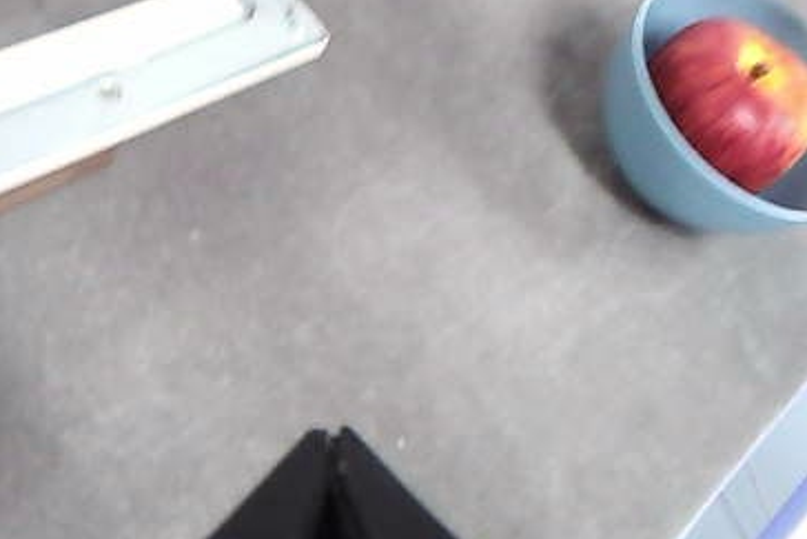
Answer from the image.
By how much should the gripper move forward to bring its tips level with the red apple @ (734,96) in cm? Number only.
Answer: 30.7
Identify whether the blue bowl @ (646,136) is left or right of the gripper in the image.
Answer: right
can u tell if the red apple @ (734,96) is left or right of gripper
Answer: right
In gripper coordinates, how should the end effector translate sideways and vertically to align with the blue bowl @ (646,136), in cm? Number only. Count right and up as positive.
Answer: (12.8, -2.6)
